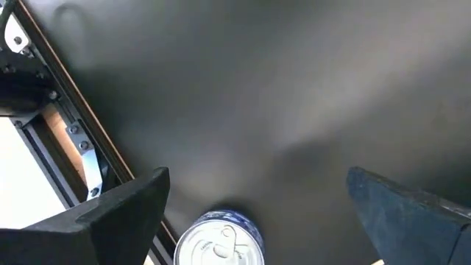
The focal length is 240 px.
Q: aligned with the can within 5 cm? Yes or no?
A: no
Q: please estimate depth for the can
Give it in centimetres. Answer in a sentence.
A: It's about 23.1 cm away.
